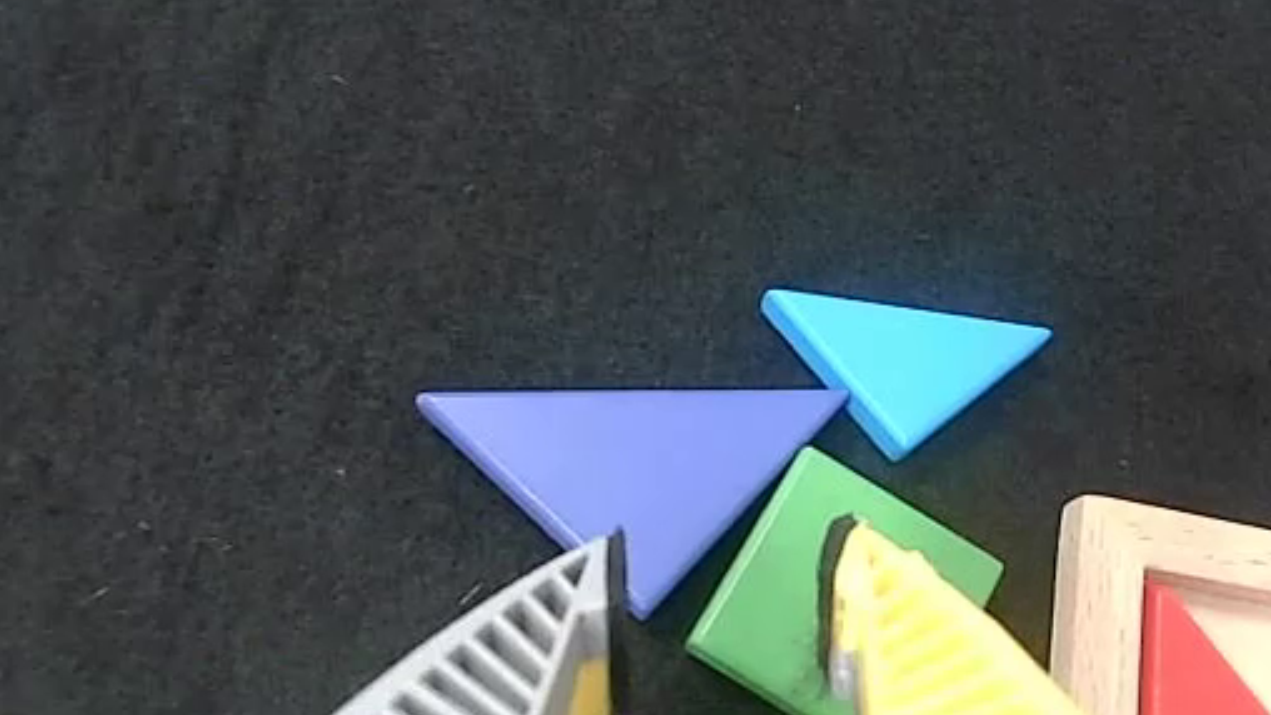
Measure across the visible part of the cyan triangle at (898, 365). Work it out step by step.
Physical span ~ 2.5 cm
Edge pixels: (886, 455), (907, 309)
Apparent span = sqrt((907 - 886)**2 + (455 - 309)**2) = 148 px
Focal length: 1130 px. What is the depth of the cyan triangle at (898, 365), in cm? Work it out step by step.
Distance = focal length * physical span / apparent span = 1130 * 2.5 / 148 = 19.1 cm
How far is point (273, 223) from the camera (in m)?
0.187
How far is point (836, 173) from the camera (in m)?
0.201
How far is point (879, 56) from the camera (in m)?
0.210
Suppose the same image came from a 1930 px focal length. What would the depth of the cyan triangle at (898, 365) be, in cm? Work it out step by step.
Distance = focal length * physical span / apparent span = 1930 * 2.5 / 148 = 32.6 cm
